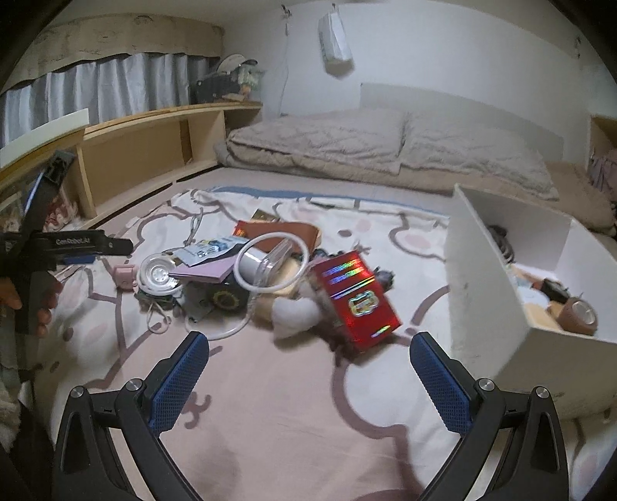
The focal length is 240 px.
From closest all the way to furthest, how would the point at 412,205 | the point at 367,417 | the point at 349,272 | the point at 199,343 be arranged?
the point at 199,343 → the point at 367,417 → the point at 349,272 → the point at 412,205

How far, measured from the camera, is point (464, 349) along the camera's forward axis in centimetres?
16.1

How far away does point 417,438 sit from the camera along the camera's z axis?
12.6cm

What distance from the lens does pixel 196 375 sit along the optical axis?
0.289ft

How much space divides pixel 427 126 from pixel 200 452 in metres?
1.018

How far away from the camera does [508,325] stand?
9.9cm

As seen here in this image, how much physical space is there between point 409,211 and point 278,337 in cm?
34.3

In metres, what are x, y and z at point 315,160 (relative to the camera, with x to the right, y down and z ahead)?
(0.014, -0.367, 0.777)

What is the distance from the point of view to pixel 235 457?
12.1cm

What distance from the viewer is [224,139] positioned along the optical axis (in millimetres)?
924

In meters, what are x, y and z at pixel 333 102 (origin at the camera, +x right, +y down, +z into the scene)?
(0.112, -0.811, 0.977)

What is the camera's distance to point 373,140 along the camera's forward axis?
0.732m

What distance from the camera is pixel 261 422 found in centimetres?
14.7

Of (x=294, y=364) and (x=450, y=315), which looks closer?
(x=294, y=364)

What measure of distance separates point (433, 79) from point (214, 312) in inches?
48.38

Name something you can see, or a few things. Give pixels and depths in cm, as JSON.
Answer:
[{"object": "red holographic box", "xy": [357, 299], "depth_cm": 20.4}, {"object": "patterned blanket", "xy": [292, 385], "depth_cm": 17.6}, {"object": "white box", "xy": [486, 293], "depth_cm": 14.1}]

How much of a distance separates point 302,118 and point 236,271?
91.1 centimetres

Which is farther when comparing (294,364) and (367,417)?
(294,364)
